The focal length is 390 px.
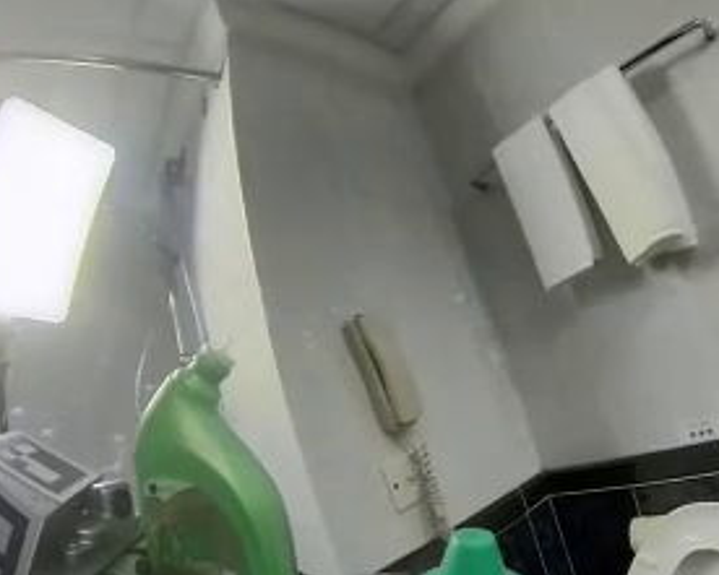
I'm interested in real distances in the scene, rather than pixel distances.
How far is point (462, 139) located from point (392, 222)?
359mm

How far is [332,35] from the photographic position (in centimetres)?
109.8

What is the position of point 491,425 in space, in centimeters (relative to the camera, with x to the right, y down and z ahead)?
(28.8, 30.8, 81.2)

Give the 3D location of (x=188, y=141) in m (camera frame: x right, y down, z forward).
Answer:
(-0.507, -0.432, 1.185)

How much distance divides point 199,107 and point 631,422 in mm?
1324

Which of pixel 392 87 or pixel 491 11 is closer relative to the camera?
pixel 491 11

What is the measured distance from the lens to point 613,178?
627mm

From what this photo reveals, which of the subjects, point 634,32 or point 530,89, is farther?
point 530,89

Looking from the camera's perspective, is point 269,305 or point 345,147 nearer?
point 269,305

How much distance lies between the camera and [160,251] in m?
1.214

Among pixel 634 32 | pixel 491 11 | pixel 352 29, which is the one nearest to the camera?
pixel 634 32

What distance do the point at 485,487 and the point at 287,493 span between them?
1.326ft

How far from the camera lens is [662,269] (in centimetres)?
62.1

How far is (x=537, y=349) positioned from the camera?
85.7 cm

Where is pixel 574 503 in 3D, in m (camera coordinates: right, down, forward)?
(0.494, 0.509, 0.744)

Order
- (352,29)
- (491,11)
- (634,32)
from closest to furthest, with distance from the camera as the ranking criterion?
(634,32) → (491,11) → (352,29)

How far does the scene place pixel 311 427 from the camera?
0.625m

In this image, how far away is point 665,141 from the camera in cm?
62.4

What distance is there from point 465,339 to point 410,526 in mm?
446

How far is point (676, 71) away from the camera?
0.601 metres

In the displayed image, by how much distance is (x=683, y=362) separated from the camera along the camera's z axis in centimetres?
57.3

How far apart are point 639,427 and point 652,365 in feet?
0.457

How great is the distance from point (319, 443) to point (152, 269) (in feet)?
2.746
